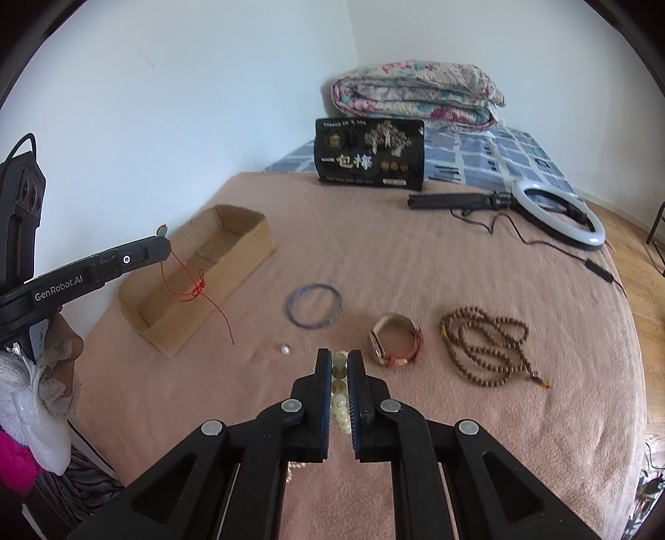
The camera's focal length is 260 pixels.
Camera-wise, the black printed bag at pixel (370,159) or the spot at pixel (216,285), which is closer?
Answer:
spot at pixel (216,285)
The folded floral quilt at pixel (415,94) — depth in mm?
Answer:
794
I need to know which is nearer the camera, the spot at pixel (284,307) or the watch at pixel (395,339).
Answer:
watch at pixel (395,339)
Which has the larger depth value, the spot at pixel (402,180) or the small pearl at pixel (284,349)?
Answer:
spot at pixel (402,180)
